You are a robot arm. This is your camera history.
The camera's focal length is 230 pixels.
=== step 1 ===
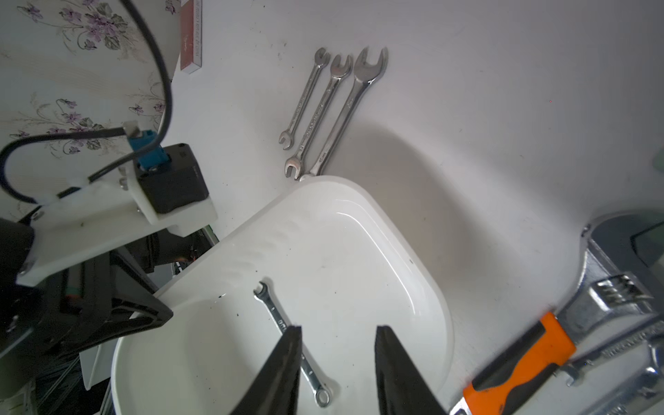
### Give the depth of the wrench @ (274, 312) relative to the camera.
The image puts the wrench @ (274, 312) at a depth of 0.263 m.

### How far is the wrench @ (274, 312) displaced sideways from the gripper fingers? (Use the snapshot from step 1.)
With respect to the gripper tips, the lateral displacement of the wrench @ (274, 312) is 0.065 m to the left.

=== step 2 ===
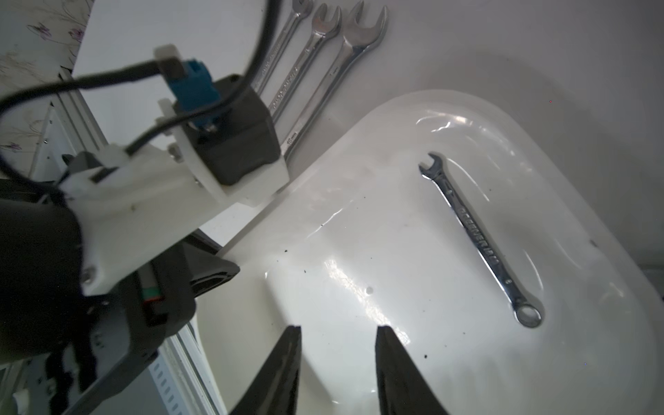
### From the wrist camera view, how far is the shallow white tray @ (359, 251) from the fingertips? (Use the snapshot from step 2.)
Measured from the fingertips, the shallow white tray @ (359, 251) is 0.098 m away.

